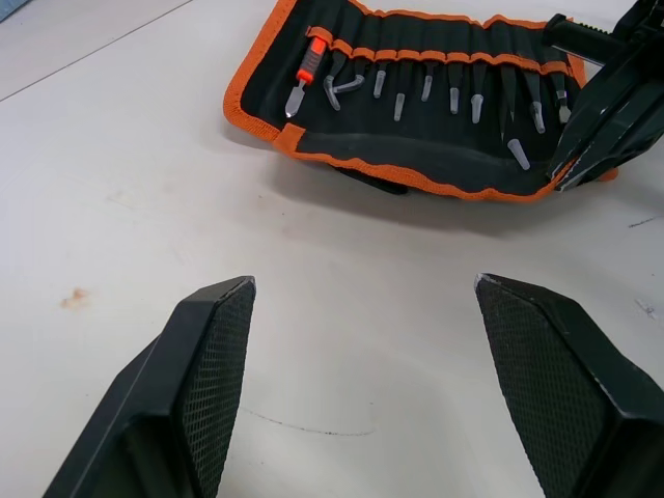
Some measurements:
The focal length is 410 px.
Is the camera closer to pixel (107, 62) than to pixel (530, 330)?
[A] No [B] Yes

A

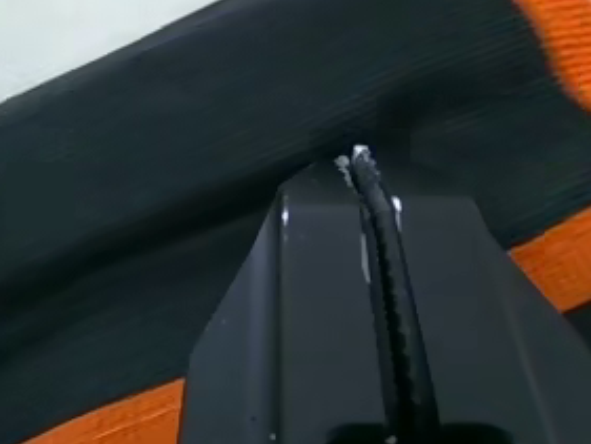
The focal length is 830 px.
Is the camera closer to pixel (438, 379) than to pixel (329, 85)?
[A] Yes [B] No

A

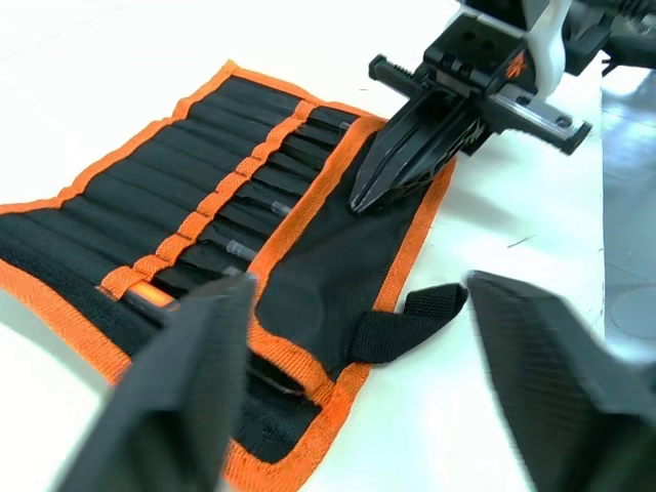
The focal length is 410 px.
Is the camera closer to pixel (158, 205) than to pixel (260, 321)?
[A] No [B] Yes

A

